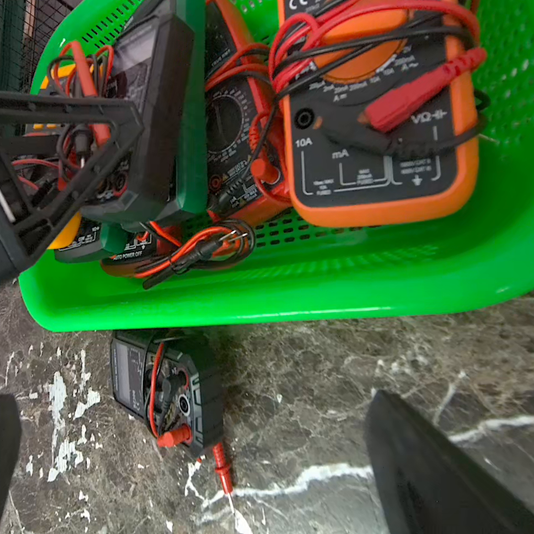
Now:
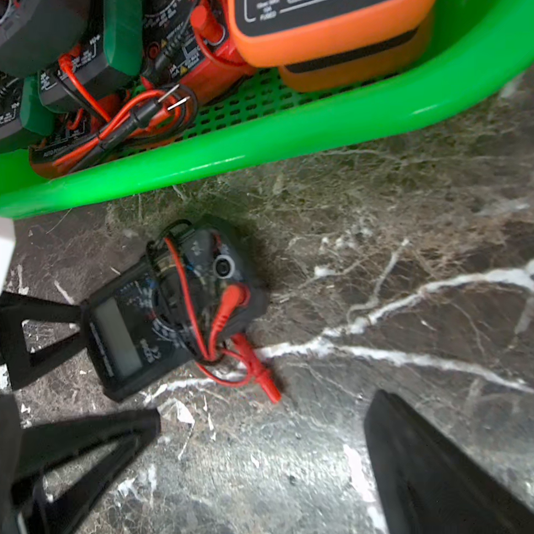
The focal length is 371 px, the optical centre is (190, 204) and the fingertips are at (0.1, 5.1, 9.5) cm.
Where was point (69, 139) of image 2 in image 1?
[138, 247]
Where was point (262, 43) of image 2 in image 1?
[318, 212]
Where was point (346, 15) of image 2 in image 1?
[392, 201]
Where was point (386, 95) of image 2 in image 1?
[437, 276]
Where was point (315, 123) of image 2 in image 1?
[369, 294]
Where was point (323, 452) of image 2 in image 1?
out of view
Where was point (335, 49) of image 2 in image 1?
[382, 223]
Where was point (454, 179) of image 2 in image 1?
[507, 318]
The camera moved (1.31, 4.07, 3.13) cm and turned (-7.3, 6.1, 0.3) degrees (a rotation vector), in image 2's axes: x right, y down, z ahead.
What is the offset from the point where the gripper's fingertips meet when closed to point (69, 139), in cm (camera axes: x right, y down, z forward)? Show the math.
Match in image 1: (138, 247)
Lens distortion: small, but non-square pixels can throw off triangulation
Estimated depth ≈ 28.5 cm
Right of the camera ≈ -9.3 cm
Down from the camera ≈ -4.7 cm
From the fingertips = (right, down, depth) - fingertips = (-9.3, -4.7, 28.5) - (0.1, 5.1, 9.5) = (-9.4, -9.8, 19.0) cm
Between the fingers? no
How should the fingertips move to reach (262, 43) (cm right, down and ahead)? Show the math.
Match in image 1: (318, 212)
Lens distortion: small, but non-square pixels can throw off triangulation
Estimated depth ≈ 14.7 cm
Right of the camera ≈ 2.8 cm
Down from the camera ≈ -6.0 cm
From the fingertips = (right, down, depth) - fingertips = (2.8, -6.0, 14.7) - (0.1, 5.1, 9.5) = (2.7, -11.1, 5.2) cm
Between the fingers? no
